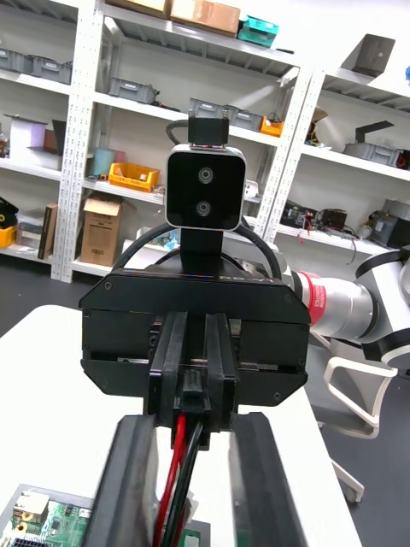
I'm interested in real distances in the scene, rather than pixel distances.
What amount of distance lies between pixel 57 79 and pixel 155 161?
781 mm

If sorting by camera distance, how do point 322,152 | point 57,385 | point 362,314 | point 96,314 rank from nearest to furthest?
point 96,314 → point 362,314 → point 57,385 → point 322,152

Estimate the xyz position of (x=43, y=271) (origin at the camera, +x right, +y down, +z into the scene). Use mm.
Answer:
(-1089, -6, 2287)

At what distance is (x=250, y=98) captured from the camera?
2.337 metres

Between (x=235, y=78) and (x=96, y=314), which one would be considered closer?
(x=96, y=314)

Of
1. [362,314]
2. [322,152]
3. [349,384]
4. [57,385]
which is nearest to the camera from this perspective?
[362,314]

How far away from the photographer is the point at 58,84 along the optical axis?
2064mm

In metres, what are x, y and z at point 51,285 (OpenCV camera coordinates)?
(-0.960, 0.087, 2.131)

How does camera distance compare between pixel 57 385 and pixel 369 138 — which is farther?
pixel 369 138

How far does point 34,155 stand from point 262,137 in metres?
1.492

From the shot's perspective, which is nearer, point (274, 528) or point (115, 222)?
point (274, 528)

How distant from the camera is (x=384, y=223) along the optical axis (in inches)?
96.55

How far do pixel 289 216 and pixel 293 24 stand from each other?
1.208 meters

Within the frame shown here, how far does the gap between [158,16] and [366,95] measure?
140.4cm

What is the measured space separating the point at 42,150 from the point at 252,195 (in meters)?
1.425

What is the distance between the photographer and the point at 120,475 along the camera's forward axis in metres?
0.078

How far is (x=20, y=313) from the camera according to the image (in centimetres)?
175.9

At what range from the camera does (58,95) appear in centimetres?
222.0

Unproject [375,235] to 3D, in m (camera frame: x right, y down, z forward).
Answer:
(1.317, -0.280, 2.535)

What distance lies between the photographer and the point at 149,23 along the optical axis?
1911 millimetres

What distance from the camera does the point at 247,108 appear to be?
2.351m

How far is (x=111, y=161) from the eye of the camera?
2.255 meters

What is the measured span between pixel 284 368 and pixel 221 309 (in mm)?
46
